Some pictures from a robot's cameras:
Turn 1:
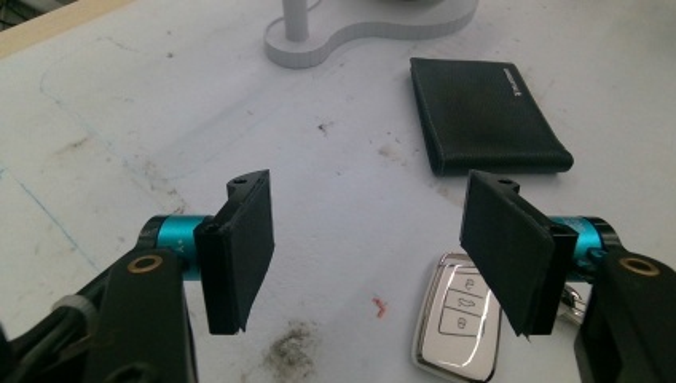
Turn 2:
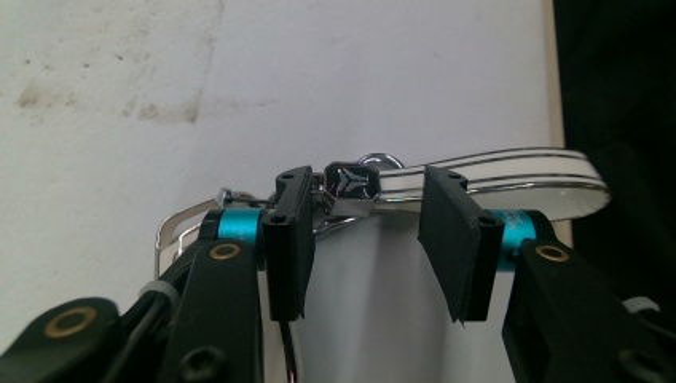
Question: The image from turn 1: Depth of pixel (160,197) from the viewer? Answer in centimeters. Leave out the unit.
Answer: 22.7

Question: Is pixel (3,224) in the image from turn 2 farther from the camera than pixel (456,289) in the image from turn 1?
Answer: no

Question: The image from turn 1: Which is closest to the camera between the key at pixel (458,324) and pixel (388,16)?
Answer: key at pixel (458,324)

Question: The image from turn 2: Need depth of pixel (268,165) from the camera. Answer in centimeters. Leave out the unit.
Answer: 13.2

